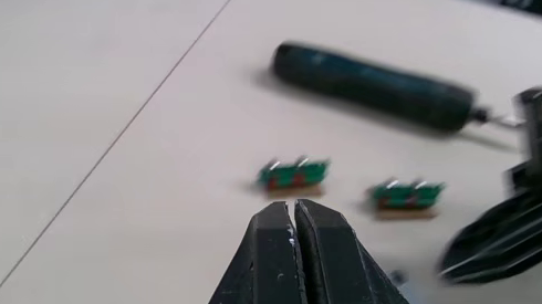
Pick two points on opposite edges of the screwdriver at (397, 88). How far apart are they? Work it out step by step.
Actual span: about 3.5 cm
Opposite edges: (391, 113), (402, 72)
Apparent span = sqrt((402 - 391)^2 + (113 - 72)^2) = 42 px
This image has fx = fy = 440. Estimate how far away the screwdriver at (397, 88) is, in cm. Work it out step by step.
Distance = focal length * actual span / apparent span = 440 * 3.5 / 42 = 36.7 cm
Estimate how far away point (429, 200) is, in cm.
29.3
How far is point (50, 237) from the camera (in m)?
0.259
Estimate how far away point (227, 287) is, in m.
0.069
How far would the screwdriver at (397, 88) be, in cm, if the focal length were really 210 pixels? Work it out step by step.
Distance = focal length * actual span / apparent span = 210 * 3.5 / 42 = 17.5 cm
